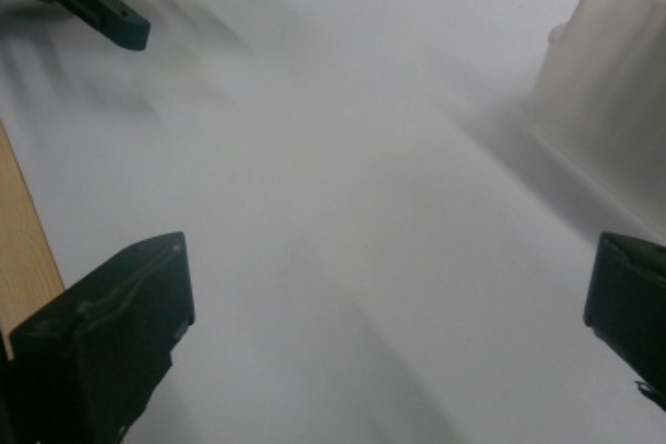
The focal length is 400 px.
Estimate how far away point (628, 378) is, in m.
0.17
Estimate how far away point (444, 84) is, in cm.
26.8
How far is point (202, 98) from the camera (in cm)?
24.8
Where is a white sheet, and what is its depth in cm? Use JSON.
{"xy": [332, 185], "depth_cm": 21.5}
